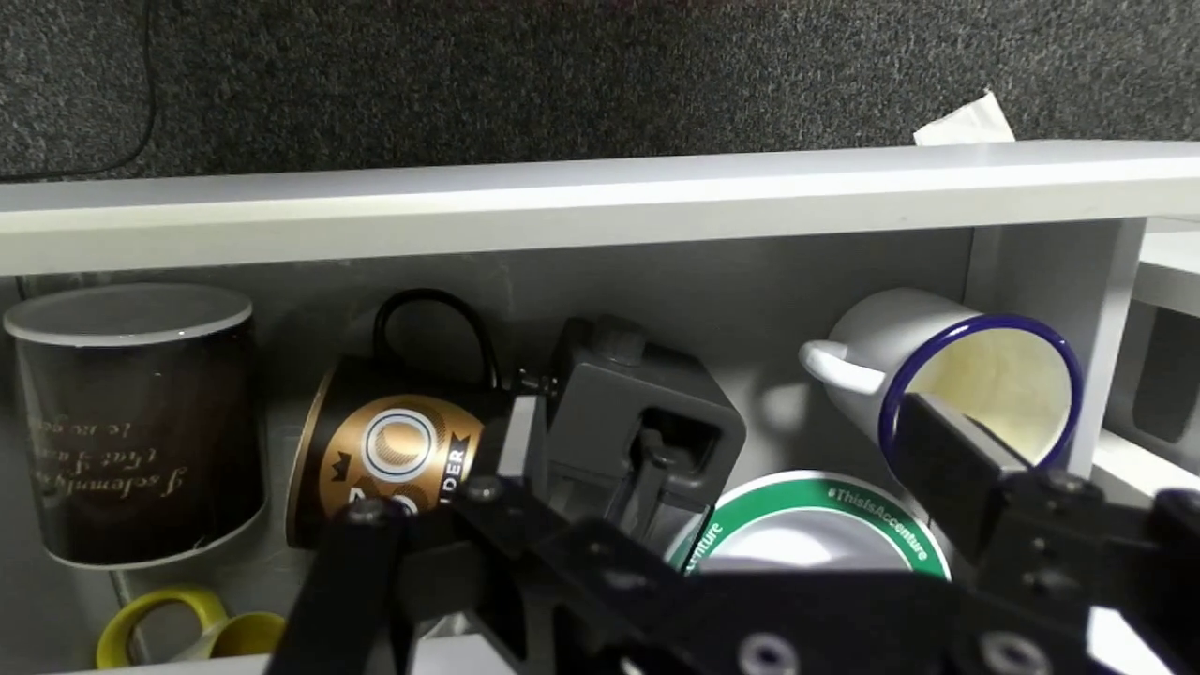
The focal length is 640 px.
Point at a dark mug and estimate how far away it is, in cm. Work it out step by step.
Location: (406, 425)
Endpoints: (300, 439), (498, 373)
Span in the image = sqrt((498 - 300)**2 + (439 - 373)**2) = 209 px
Actual span ~ 9.6 cm
Distance = focal length * actual span / span in the image = 640 * 9.6 / 209 = 29.4 cm
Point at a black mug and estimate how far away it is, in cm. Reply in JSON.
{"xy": [135, 350], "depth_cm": 24.4}
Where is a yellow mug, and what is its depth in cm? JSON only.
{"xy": [235, 636], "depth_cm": 33.1}
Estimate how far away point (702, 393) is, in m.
0.29
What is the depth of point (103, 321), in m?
0.25
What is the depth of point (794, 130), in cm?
100.8
